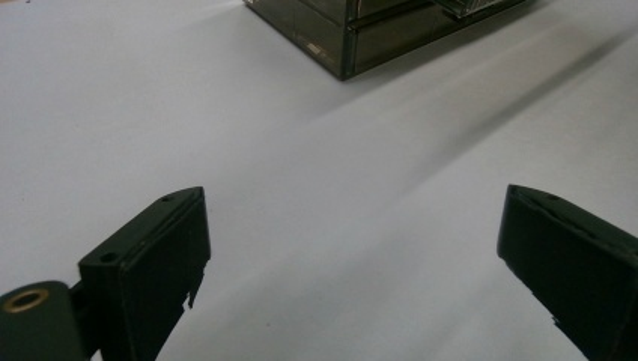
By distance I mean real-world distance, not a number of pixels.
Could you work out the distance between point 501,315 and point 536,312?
14 millimeters
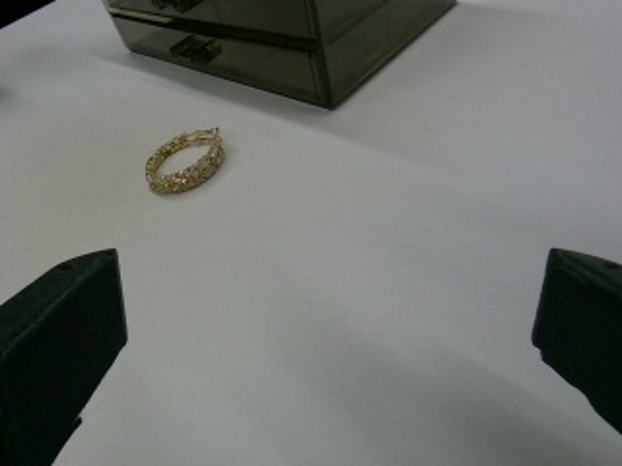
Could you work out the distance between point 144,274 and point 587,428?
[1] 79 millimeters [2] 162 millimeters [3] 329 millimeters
2
